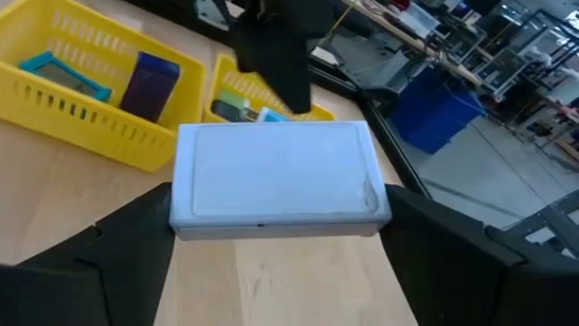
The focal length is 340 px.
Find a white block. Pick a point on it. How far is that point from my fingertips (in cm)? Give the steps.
Where the fingertips would meet: at (275, 194), depth ≈ 10.9 cm
White block: at (278, 179), depth ≈ 9.6 cm
Ahead = object depth - fingertip depth = 9.6 - 10.9 = -1.3 cm
Right of the fingertips ≈ 0.0 cm
Down from the fingertips ≈ -0.6 cm
Straight-line distance = √(ahead² + right² + down²) = √((-1.3)² + 0.0² + (-0.6)²) = 1.4 cm
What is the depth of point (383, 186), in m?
0.10
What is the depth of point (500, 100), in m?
4.72
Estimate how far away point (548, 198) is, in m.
3.58
